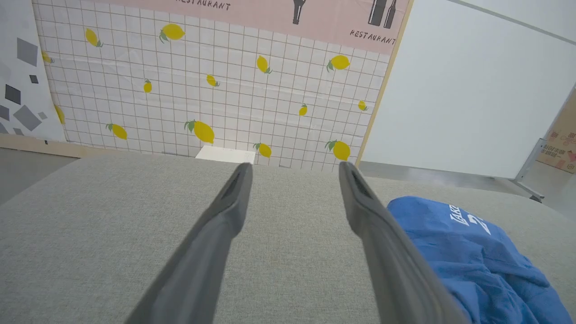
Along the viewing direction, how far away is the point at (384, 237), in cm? About 6.9cm
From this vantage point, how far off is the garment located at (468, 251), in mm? About 220mm
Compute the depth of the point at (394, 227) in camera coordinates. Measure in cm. About 7.1cm
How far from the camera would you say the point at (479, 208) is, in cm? About 41.4cm
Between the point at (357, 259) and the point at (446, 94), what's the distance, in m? About 1.123m
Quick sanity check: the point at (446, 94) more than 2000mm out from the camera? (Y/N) N
